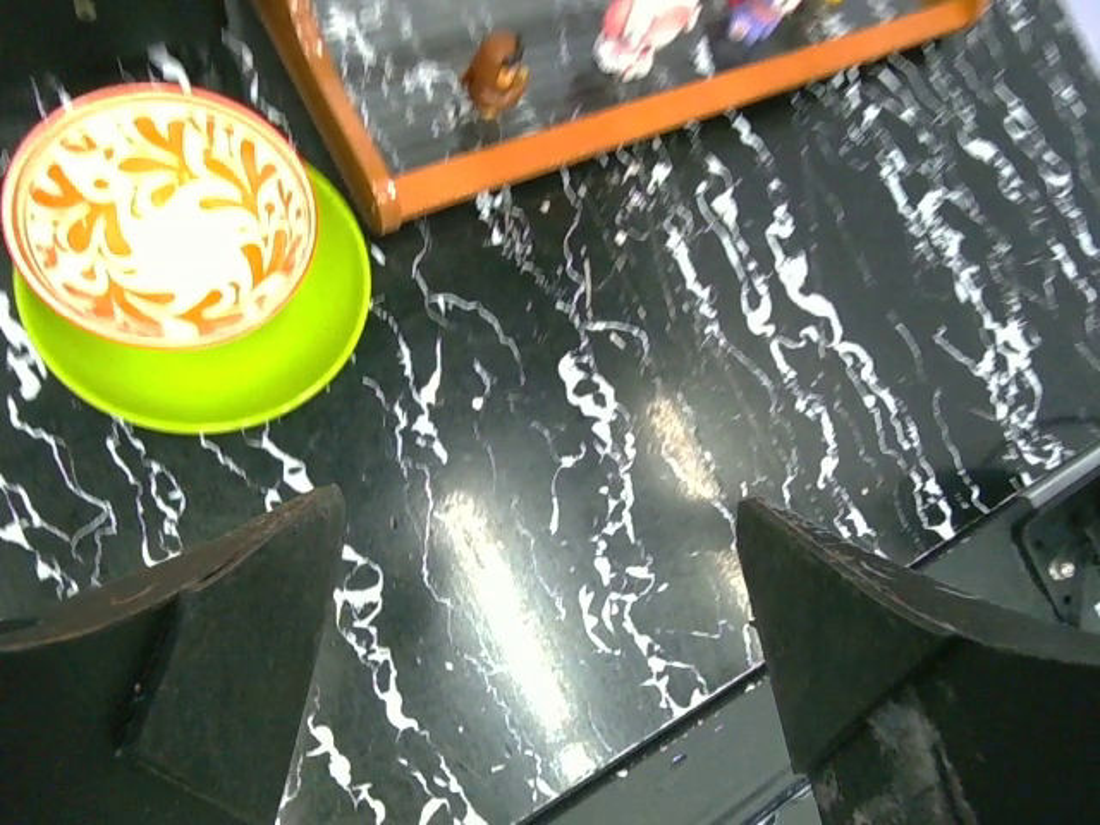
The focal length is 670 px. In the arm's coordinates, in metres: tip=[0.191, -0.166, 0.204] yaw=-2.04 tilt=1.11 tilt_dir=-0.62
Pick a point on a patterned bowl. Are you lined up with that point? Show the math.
Patterned bowl: pixel (164, 215)
Spot straight below the gripper: (432, 539)
Offset right in the image ~ -0.134 m
Offset up in the image ~ 0.144 m
Image right, in the arm's axes = (cos(yaw), sin(yaw)) = (cos(-2.04), sin(-2.04)) = (-0.452, -0.892)
Image up, in the arm's axes = (-sin(yaw), cos(yaw)) = (0.892, -0.452)
Move = offset right * image right + offset up * image up = -0.134 * (-0.452, -0.892) + 0.144 * (0.892, -0.452) = (0.189, 0.054) m
Target = tip + move = (0.191, -0.166) + (0.189, 0.054) = (0.380, -0.112) m
Distance to move = sqrt(0.189**2 + 0.054**2) = 0.197 m
Lined up (within 0.02 m)? 0.197 >= 0.02, so no
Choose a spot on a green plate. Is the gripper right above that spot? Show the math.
Green plate: pixel (336, 327)
Spot straight below the gripper: (432, 539)
Offset right in the image ~ -0.054 m
Offset up in the image ~ 0.102 m
Image right, in the arm's axes = (cos(yaw), sin(yaw)) = (cos(-2.04), sin(-2.04)) = (-0.452, -0.892)
Image up, in the arm's axes = (-sin(yaw), cos(yaw)) = (0.892, -0.452)
Move = offset right * image right + offset up * image up = -0.054 * (-0.452, -0.892) + 0.102 * (0.892, -0.452) = (0.115, 0.002) m
Target = tip + move = (0.191, -0.166) + (0.115, 0.002) = (0.306, -0.164) m
Distance to move = sqrt(0.115**2 + 0.002**2) = 0.115 m
Lined up (within 0.02 m)? 0.115 >= 0.02, so no
